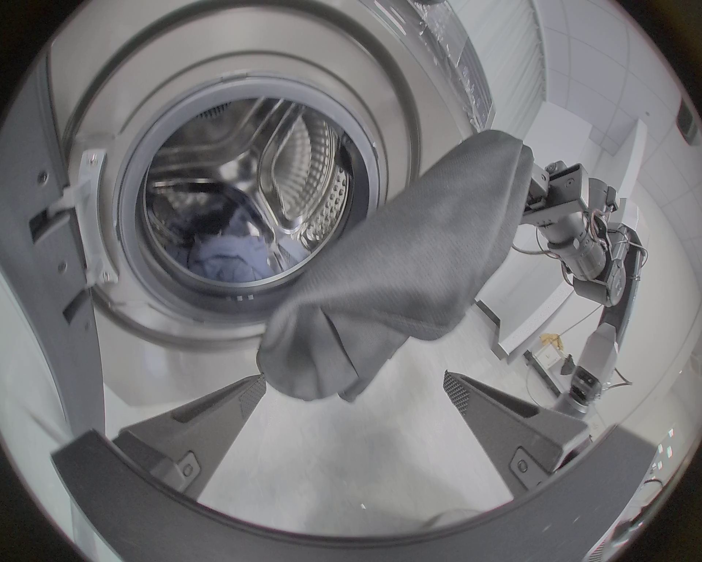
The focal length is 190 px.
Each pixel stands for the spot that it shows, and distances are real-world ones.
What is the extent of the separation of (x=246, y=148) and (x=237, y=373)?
1.637ft

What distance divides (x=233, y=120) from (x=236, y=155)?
0.244 feet

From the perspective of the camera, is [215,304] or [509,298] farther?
[509,298]

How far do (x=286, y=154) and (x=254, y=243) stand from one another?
240 mm

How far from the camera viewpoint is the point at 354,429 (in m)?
0.492

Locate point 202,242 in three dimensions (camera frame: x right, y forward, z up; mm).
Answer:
(-326, 353, 84)

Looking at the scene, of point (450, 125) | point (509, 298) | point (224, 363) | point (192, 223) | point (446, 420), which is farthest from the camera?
point (509, 298)

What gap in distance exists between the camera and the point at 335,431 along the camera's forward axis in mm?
463

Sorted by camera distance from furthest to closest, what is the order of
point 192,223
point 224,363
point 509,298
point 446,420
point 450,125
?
point 509,298
point 446,420
point 192,223
point 224,363
point 450,125

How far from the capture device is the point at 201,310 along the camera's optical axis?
0.226 meters

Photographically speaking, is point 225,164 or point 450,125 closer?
point 450,125

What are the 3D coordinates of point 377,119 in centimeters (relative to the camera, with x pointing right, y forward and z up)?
(3.2, 17.1, 17.8)

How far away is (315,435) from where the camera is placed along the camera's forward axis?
43.1 cm

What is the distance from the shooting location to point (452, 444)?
0.574 meters

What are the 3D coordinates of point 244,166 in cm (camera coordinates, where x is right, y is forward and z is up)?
(-23.5, 35.4, 25.6)

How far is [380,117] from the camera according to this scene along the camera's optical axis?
17.0 cm

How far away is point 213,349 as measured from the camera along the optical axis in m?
0.273

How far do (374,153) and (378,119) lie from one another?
0.040 meters

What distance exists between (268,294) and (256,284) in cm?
3.0

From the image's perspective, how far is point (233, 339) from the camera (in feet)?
0.954

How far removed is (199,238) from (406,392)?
876 millimetres

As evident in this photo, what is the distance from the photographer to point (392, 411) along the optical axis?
0.599 m

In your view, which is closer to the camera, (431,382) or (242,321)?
(242,321)
